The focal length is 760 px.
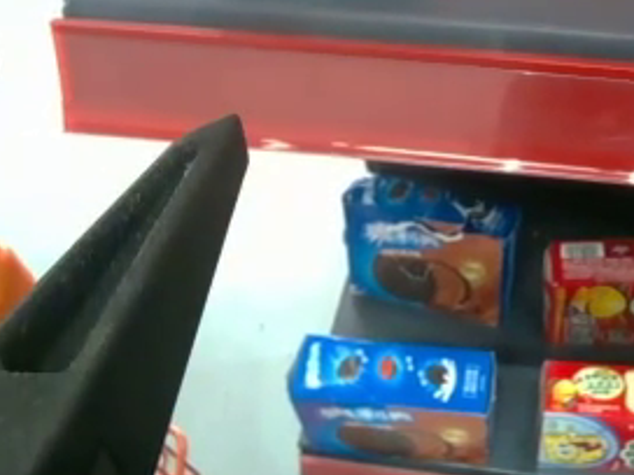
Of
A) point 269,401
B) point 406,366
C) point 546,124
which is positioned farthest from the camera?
point 269,401

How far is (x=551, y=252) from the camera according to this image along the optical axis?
56.3 cm

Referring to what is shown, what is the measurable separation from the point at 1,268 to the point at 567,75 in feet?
0.94

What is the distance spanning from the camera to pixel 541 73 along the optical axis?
0.23 m

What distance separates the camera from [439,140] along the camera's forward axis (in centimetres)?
25.3

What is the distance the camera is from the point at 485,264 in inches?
23.23

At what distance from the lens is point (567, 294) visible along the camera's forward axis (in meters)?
0.56

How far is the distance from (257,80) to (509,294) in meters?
0.41

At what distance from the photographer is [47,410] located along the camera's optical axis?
0.269 feet

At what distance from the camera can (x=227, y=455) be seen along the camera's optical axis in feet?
3.96

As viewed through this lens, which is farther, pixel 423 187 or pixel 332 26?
pixel 423 187

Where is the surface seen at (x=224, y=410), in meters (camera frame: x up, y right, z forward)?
(-0.267, -0.133, 1.252)

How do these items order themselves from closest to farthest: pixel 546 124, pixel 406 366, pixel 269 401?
pixel 546 124
pixel 406 366
pixel 269 401

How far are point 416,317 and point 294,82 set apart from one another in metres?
0.42

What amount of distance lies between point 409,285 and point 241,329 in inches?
28.13

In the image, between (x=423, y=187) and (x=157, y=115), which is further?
(x=423, y=187)

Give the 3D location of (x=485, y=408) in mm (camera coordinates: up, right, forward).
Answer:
(-112, 110, 493)

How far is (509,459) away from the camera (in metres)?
0.53

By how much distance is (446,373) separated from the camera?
0.51 meters

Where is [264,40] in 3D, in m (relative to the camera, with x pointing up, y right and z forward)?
(0.064, -0.016, 0.254)

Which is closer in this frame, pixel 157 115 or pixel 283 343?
pixel 157 115

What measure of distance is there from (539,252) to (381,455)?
20.0cm

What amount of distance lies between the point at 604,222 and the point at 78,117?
0.43m
